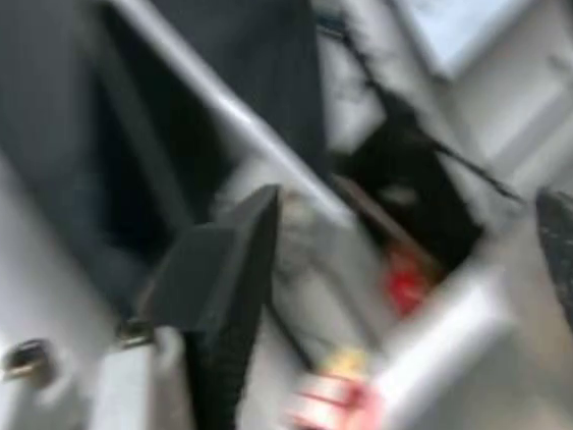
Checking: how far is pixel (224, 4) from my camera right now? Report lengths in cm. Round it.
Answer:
around 119 cm
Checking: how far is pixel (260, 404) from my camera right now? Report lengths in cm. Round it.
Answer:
around 113 cm
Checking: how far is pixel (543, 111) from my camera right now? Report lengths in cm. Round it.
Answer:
around 237 cm
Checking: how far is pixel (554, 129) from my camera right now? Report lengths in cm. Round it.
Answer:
around 237 cm
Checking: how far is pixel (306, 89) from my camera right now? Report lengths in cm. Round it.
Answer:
around 123 cm
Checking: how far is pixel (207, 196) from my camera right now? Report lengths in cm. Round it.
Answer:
around 108 cm
